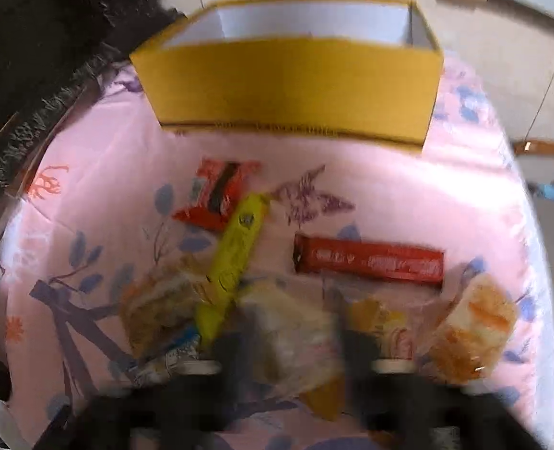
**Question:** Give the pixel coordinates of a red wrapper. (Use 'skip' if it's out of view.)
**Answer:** [218, 197]

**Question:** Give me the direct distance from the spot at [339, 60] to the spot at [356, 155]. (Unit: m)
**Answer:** 0.103 metres

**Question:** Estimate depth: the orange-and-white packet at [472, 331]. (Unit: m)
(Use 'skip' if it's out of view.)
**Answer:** 0.137 metres

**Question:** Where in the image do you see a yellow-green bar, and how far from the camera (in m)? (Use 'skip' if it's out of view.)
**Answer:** [234, 259], 0.221 metres

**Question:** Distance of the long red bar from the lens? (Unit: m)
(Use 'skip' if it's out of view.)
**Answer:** 0.212 metres

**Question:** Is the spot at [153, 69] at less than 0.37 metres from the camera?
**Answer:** yes

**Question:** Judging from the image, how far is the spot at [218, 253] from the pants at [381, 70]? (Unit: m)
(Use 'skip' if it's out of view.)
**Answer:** skip

